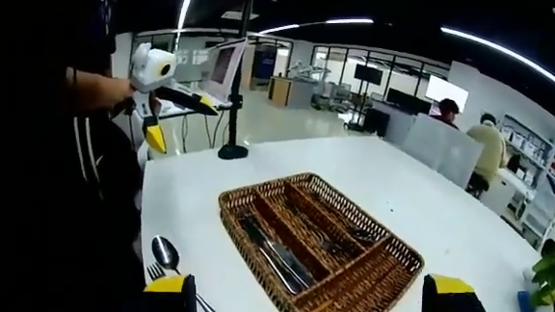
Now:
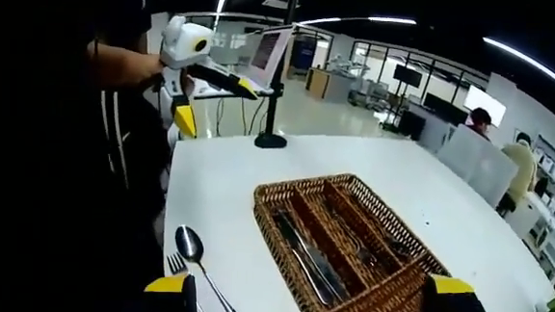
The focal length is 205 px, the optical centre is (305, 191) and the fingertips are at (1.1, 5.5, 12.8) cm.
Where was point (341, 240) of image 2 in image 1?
[305, 234]
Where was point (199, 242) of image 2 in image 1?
[174, 249]
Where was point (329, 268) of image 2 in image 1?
[294, 260]
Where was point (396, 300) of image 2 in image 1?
[366, 284]
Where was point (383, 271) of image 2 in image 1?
[349, 257]
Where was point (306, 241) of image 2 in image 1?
[272, 238]
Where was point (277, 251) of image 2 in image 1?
[244, 250]
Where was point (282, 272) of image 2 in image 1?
[251, 268]
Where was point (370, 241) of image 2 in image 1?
[332, 231]
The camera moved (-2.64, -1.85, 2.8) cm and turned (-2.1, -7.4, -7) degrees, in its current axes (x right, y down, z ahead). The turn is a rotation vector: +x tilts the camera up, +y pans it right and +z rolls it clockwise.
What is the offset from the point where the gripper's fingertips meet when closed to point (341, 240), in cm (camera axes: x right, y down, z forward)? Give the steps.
Match in image 1: (305, 234)
Lens distortion: too large to triangulate
Depth by eye: about 37.2 cm
Right of the camera: about 6.8 cm
Down from the camera: about 9.1 cm
Offset = (right, down, depth) - fingertips = (6.8, 9.1, 37.2) - (1.1, 5.5, 12.8) = (5.7, 3.6, 24.4) cm
Is that point where the fingertips would close? no
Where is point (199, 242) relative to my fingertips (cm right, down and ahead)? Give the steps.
Match in image 1: (174, 249)
Lens distortion: too large to triangulate
Depth by eye: about 29.4 cm
Right of the camera: about -17.2 cm
Down from the camera: about 8.3 cm
Offset = (right, down, depth) - fingertips = (-17.2, 8.3, 29.4) - (1.1, 5.5, 12.8) = (-18.3, 2.8, 16.6) cm
Is that point where the fingertips would close? no
